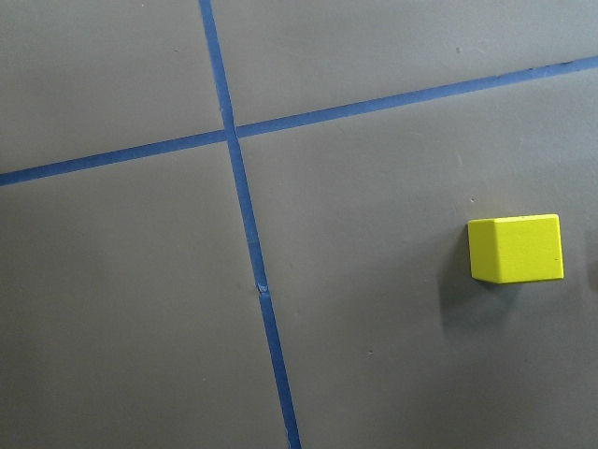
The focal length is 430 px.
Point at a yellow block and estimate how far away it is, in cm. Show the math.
Pixel: (511, 248)
Opposite edges: (513, 217), (518, 282)
Apparent size = √((518 - 513)² + (282 - 217)²) = 65 px
True size ≈ 4.7 cm
Depth = focal length × true size / apparent size = 430 × 4.7 / 65 = 31.1 cm
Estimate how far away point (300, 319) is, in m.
0.361
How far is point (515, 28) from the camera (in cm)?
37.7
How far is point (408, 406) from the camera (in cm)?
36.1
